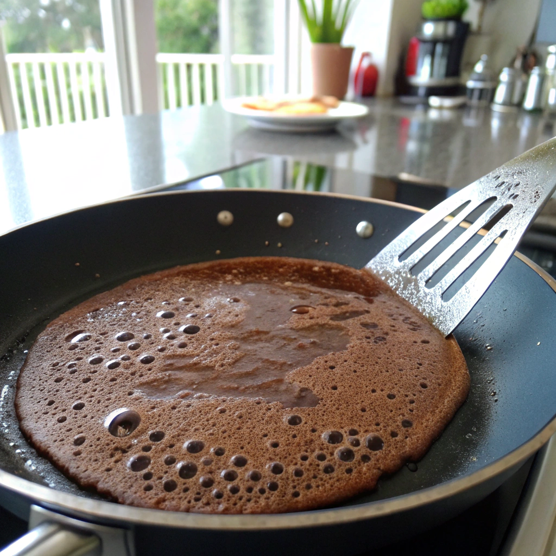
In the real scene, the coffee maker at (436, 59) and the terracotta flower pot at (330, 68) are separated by 0.33 meters, point to point.
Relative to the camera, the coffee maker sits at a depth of 1.93 meters.
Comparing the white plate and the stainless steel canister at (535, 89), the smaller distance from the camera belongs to the white plate.
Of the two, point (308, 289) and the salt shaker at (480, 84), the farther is the salt shaker at (480, 84).
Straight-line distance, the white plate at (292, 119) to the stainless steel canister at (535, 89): 0.67 meters.
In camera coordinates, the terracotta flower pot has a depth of 1.78 meters.
